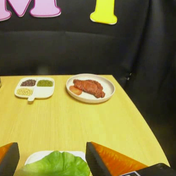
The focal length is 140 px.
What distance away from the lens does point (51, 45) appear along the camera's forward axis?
0.643 metres

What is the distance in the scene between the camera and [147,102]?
0.857 meters

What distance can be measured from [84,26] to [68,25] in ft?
0.274

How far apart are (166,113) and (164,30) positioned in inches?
21.94

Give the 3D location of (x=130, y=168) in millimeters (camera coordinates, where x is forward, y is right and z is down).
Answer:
(88, 38, 71)

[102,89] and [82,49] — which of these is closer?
[102,89]

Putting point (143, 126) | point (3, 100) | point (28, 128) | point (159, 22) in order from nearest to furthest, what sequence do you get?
point (28, 128), point (143, 126), point (3, 100), point (159, 22)

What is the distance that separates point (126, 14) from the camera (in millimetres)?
654

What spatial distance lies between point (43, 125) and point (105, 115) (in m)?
0.195

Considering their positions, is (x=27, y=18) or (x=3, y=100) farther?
(x=27, y=18)

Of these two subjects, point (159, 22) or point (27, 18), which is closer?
point (27, 18)

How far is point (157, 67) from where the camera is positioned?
76.5cm

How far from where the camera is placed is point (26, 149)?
0.283 meters

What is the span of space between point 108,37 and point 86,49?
0.143 metres

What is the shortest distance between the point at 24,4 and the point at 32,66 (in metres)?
0.377

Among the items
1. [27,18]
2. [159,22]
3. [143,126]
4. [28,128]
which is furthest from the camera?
[159,22]

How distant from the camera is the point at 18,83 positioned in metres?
0.536

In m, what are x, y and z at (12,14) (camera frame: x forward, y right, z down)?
(0.496, -0.330, -0.406)

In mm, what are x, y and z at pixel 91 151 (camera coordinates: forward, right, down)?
(124, 7, 71)

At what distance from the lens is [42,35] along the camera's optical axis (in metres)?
0.603

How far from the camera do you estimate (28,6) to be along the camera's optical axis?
497mm

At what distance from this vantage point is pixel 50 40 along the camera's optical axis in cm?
63.0

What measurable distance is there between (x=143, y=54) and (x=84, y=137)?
0.689 m
